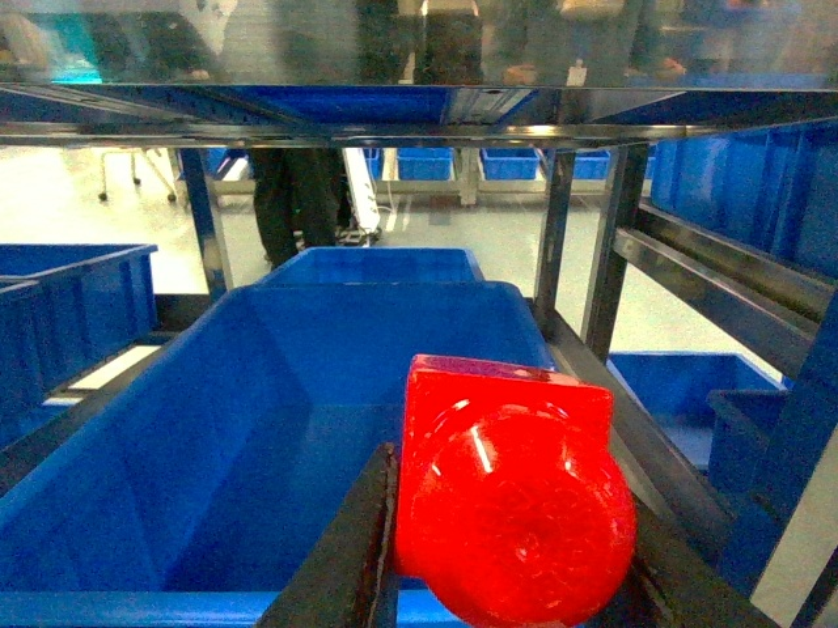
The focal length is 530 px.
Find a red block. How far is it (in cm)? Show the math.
Position in the image: (504, 503)
Edge pixels: (398, 487), (634, 505)
Apparent span = √((634 − 398)² + (505 − 487)²) = 237 px
Real span ≈ 3.1 cm
Depth = focal length × real span / apparent span = 530 × 3.1 / 237 = 6.9 cm
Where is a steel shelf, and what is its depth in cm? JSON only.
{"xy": [602, 250], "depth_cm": 100.7}
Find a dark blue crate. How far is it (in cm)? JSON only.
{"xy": [263, 419], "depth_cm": 64.0}
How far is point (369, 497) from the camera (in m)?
0.08
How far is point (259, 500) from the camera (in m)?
0.53
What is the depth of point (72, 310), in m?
0.79
